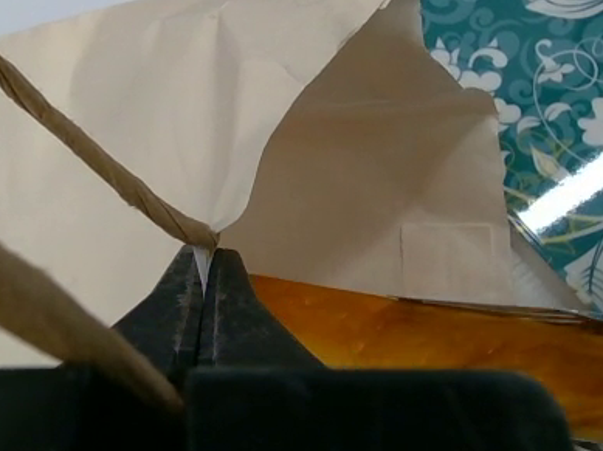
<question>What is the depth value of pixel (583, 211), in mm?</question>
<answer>About 322 mm</answer>
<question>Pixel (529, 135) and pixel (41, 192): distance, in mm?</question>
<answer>About 287 mm</answer>
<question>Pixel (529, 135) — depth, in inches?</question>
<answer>About 13.2 in</answer>
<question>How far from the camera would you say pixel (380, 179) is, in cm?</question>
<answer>About 30.5 cm</answer>
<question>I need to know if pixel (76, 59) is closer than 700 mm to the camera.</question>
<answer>Yes</answer>
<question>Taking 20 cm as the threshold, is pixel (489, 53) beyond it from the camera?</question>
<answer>Yes</answer>
